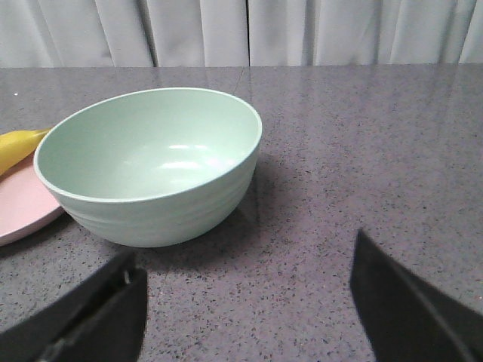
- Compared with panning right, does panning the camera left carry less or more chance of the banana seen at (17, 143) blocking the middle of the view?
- More.
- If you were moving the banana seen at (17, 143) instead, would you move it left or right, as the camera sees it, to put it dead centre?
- Right.
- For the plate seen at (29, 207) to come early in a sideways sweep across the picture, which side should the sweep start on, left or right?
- Left.
